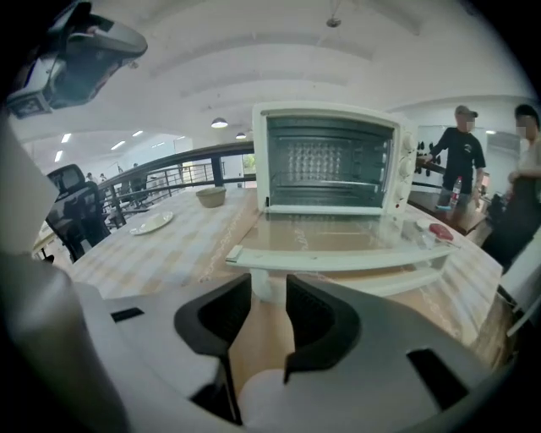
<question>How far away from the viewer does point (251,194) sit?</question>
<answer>The camera's distance to point (251,194) comes out to 583 mm.</answer>
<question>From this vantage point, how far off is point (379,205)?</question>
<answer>From the lens, point (379,205) is about 305 mm away.</answer>
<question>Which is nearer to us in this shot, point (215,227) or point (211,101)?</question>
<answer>Between point (215,227) and point (211,101), the lens is nearest to point (215,227).</answer>
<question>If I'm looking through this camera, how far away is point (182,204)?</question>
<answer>From the viewpoint of this photo, point (182,204) is 498 mm away.</answer>
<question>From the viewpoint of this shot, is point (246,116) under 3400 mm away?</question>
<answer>nope</answer>
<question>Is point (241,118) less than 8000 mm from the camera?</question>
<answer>yep</answer>
